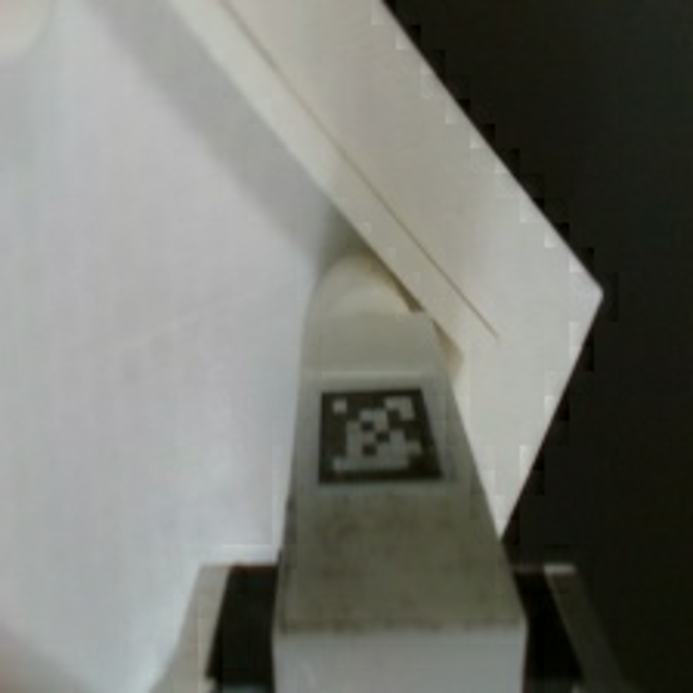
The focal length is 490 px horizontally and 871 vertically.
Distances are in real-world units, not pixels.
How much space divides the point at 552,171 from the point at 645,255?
0.118ft

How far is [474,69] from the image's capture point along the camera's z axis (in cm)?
14.3

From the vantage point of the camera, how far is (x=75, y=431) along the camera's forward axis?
150mm

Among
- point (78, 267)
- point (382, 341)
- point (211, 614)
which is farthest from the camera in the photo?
point (78, 267)

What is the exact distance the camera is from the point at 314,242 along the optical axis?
146 millimetres

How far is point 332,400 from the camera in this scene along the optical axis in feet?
0.286

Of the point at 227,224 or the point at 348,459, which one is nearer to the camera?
the point at 348,459

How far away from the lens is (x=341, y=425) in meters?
0.083

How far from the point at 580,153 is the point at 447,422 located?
9.4cm

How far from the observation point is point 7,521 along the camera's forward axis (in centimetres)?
15.4

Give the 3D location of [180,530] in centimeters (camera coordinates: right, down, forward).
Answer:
(-5.5, 3.5, 15.8)

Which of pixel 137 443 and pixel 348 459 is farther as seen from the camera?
pixel 137 443

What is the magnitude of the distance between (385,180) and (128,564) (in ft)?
0.359

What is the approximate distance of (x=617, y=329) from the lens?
161mm

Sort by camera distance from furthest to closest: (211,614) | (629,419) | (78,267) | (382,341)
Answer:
1. (629,419)
2. (78,267)
3. (382,341)
4. (211,614)

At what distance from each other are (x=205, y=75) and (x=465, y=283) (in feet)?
0.256

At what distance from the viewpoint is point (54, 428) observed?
150 millimetres

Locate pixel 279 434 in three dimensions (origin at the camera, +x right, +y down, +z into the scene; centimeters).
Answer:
(-2.3, 1.7, 15.5)

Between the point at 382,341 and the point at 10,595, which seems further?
the point at 10,595

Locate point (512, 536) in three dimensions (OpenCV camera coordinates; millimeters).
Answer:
(56, 38, 170)

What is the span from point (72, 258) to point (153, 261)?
22 mm

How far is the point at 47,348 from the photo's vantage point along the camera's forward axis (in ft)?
0.478

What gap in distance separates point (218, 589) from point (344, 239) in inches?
3.14
